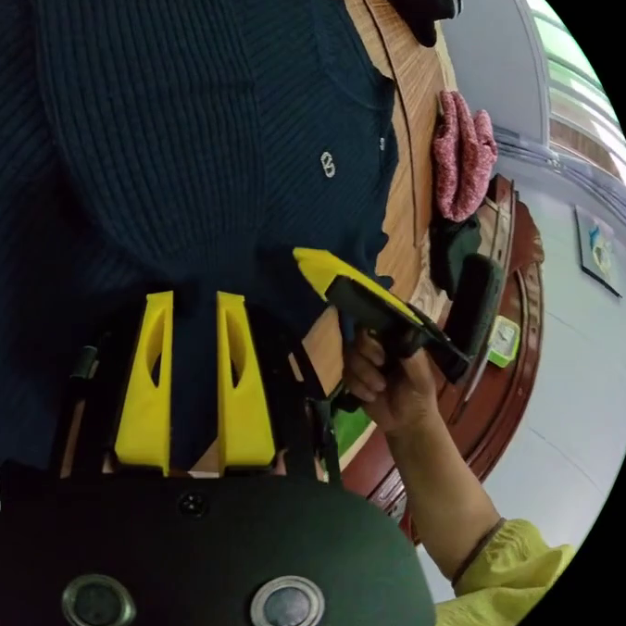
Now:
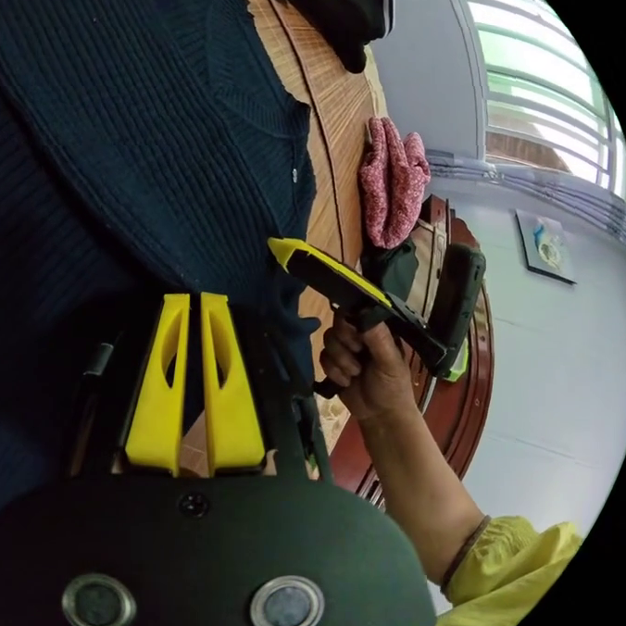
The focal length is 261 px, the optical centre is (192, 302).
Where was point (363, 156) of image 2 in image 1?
[436, 129]
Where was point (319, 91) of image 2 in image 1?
[399, 64]
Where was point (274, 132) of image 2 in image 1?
[367, 104]
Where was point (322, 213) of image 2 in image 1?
[400, 181]
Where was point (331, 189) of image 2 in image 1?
[408, 158]
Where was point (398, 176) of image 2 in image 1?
[468, 152]
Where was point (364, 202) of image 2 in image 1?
[435, 173]
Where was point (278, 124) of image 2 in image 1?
[369, 96]
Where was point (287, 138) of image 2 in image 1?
[376, 109]
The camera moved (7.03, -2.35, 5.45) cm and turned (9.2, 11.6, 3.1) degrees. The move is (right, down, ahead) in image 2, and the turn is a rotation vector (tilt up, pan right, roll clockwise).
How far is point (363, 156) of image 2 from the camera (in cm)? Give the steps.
Match in image 1: (436, 129)
Lens distortion: too large to triangulate
Depth: about 66.6 cm
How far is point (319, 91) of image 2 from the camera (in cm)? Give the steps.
Match in image 1: (399, 64)
Lens distortion: too large to triangulate
Depth: about 39.1 cm
